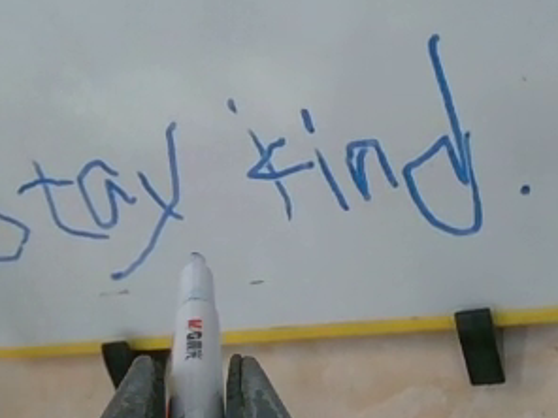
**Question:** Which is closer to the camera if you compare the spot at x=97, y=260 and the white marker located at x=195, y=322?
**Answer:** The white marker located at x=195, y=322, by the look of it.

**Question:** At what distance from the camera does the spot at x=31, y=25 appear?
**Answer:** 31 cm from the camera.

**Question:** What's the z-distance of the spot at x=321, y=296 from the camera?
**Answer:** It's about 33 cm away.

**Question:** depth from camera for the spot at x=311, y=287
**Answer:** It's roughly 33 cm from the lens.

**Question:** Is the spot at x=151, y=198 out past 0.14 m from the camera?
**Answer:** yes

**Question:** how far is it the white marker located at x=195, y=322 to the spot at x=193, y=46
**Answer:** The distance is about 16 cm.

